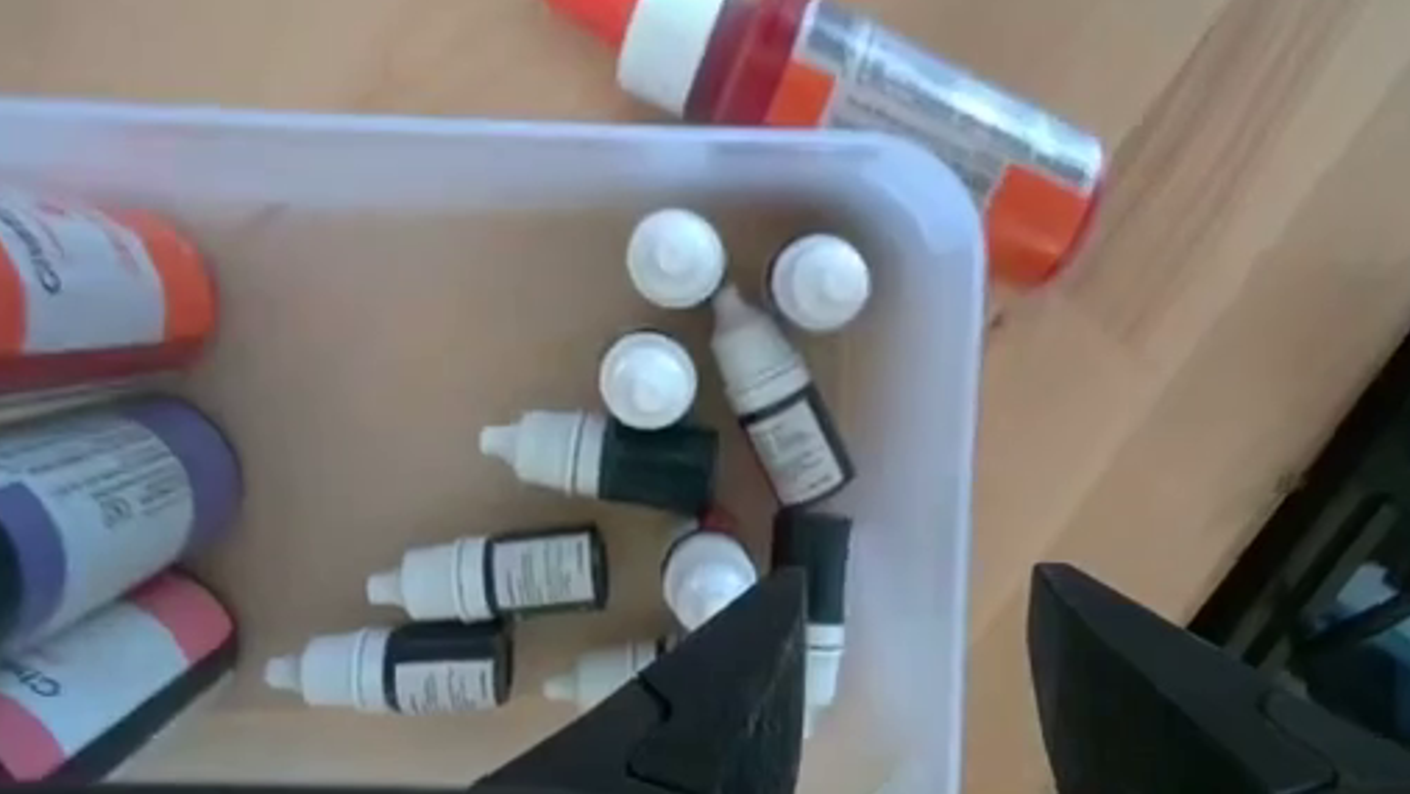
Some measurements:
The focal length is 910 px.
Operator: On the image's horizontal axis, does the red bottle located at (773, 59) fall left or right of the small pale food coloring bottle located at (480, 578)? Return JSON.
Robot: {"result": "right"}
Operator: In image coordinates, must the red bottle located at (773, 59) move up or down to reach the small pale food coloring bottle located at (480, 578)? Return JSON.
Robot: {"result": "down"}
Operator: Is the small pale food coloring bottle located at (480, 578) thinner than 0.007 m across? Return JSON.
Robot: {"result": false}
